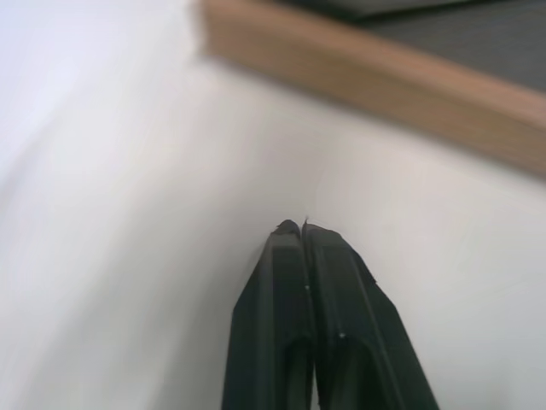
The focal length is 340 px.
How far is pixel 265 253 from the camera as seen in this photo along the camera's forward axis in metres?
0.07

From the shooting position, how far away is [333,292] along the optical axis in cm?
6.4

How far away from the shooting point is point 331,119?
0.370ft

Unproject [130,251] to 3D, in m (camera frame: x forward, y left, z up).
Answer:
(0.097, 0.041, -0.013)

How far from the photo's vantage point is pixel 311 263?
72mm

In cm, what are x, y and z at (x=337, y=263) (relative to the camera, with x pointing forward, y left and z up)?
(7.1, -1.3, -1.2)

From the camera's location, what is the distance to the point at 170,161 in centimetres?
10.5

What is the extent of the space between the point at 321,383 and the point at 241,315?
21 millimetres

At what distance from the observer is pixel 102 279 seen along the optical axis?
3.69 inches

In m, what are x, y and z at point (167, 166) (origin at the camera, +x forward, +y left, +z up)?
(0.105, 0.033, 0.013)

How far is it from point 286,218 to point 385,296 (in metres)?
0.04

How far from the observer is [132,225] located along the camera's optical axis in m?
0.10

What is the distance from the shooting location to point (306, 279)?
0.07 m

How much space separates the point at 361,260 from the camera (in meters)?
0.07
